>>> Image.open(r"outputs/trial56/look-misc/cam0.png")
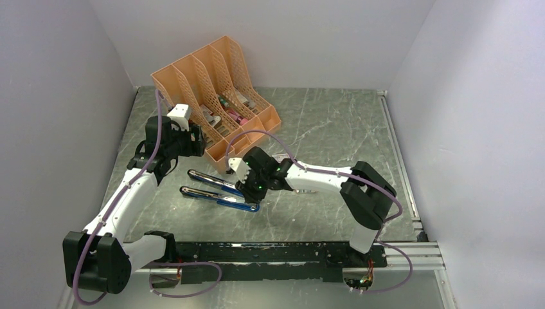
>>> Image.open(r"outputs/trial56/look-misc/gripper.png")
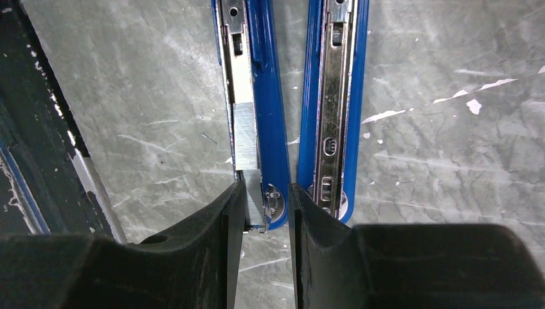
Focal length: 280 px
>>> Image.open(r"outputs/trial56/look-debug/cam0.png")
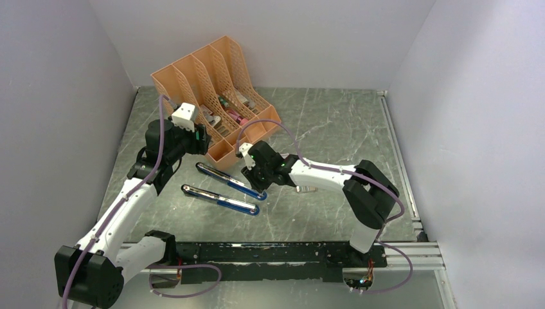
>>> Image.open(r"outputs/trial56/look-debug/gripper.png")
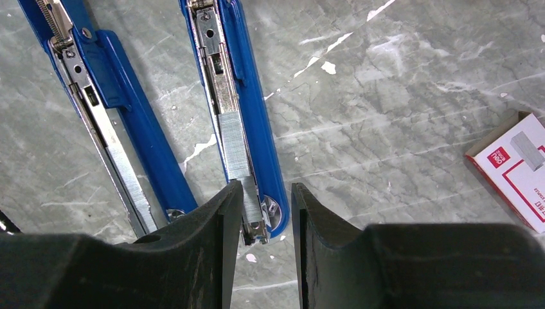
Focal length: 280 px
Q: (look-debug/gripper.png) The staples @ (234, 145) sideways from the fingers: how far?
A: 0.018 m to the left
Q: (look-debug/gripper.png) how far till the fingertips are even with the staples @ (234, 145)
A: 0.022 m
